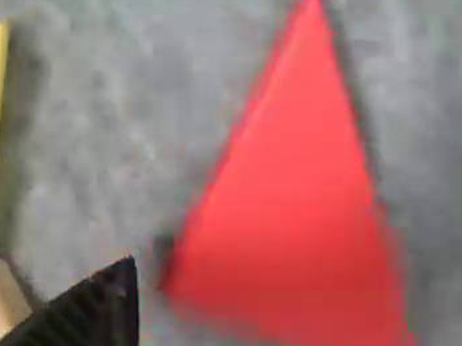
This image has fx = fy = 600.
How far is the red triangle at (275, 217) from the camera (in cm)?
12.9
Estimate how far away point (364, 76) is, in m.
0.123
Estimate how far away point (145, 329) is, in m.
0.144
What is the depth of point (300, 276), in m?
0.128
